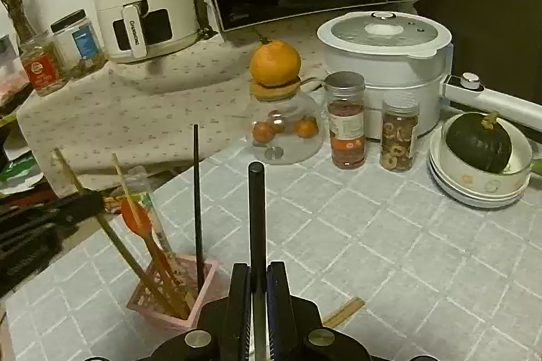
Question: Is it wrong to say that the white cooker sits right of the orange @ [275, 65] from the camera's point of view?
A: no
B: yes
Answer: A

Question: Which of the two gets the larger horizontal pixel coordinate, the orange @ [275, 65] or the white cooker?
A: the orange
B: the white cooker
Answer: B

